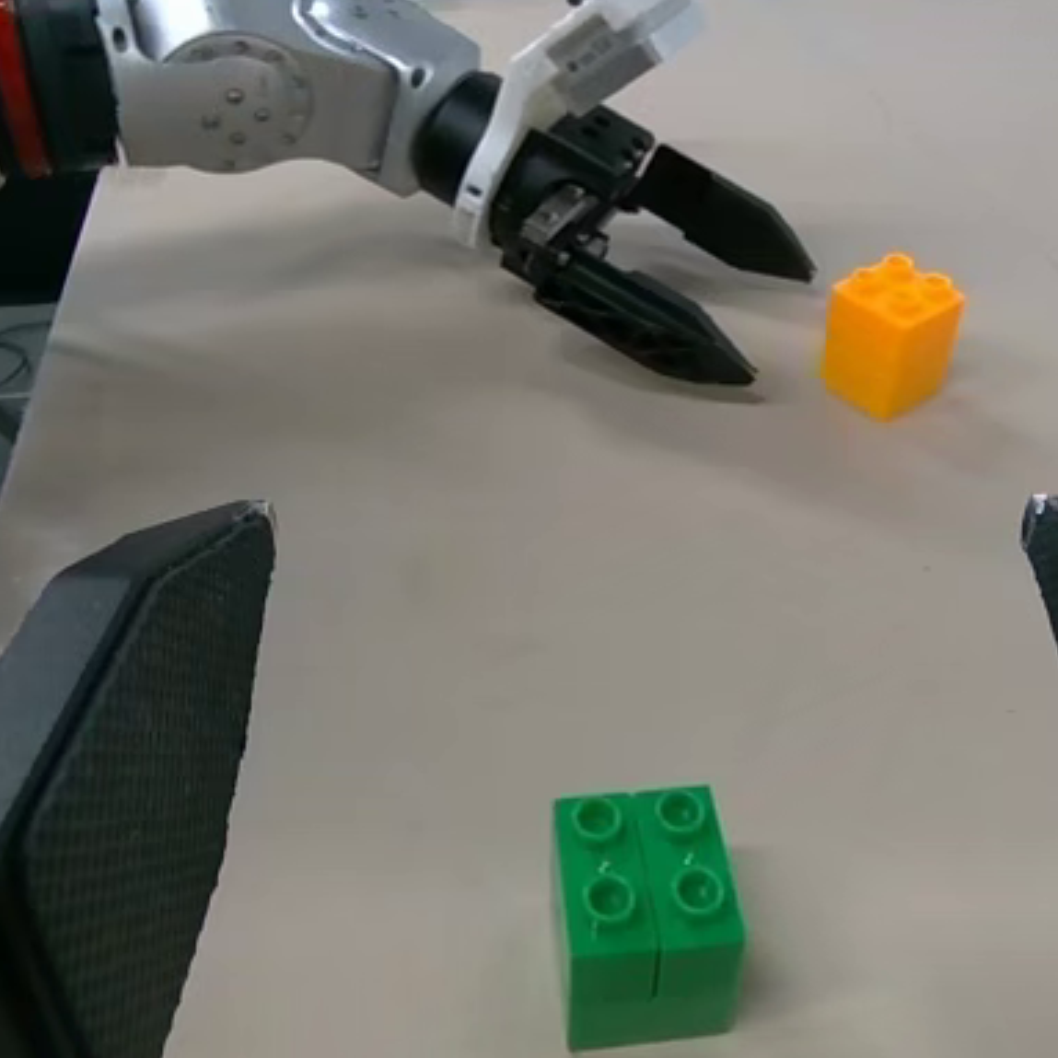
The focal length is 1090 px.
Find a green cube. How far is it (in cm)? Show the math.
Pixel: (647, 910)
Edge pixels: (560, 925), (741, 909)
Apparent span = √((741 - 560)² + (925 - 909)²) = 182 px
Real span ≈ 3.2 cm
Depth = focal length × real span / apparent span = 1090 × 3.2 / 182 = 19.2 cm
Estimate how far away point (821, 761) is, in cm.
25.6
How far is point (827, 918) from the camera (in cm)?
22.7
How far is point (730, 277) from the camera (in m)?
0.424
